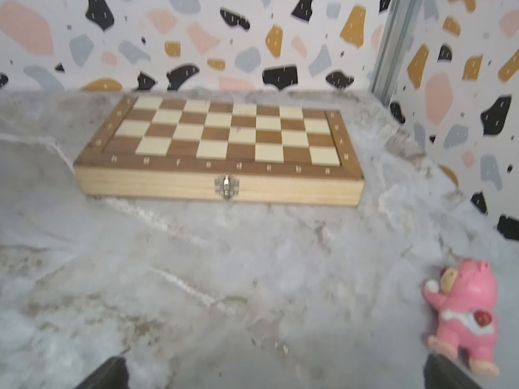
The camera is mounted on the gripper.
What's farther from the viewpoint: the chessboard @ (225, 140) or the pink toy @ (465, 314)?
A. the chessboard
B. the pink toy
A
